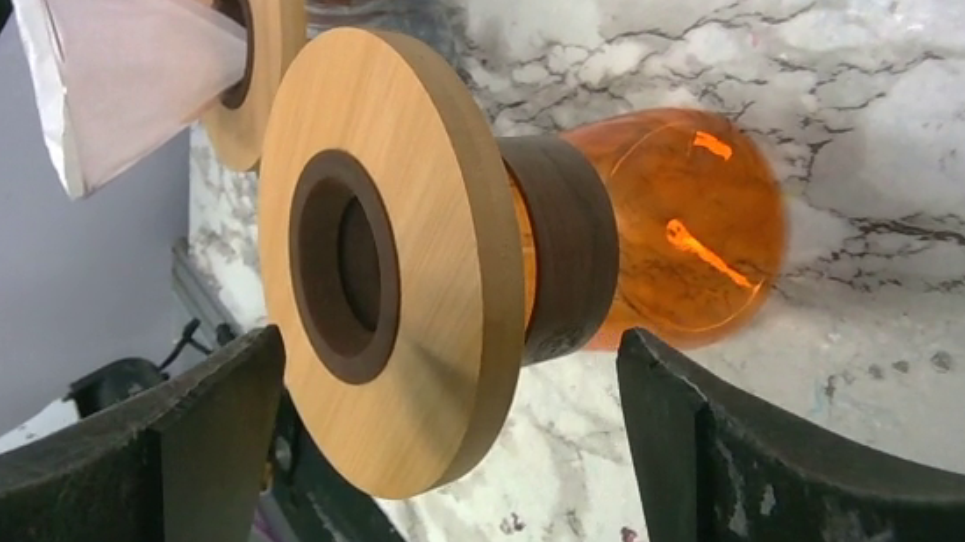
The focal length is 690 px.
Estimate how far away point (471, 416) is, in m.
0.139
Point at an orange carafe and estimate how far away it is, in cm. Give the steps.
Pixel: (688, 179)
Opposite edges: (665, 110), (695, 345)
Size in the image = √((695 − 665)² + (345 − 110)²) = 237 px
Physical size ≈ 9.0 cm
Depth = focal length × physical size ÷ size in the image = 690 × 9.0 ÷ 237 = 26.2 cm
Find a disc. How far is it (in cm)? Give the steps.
Pixel: (385, 174)
Opposite edges: (360, 29), (422, 492)
Size in the image = √((422 − 360)² + (492 − 29)²) = 467 px
Physical size ≈ 10.7 cm
Depth = focal length × physical size ÷ size in the image = 690 × 10.7 ÷ 467 = 15.8 cm
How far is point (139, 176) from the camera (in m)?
0.800
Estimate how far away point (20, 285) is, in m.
0.770
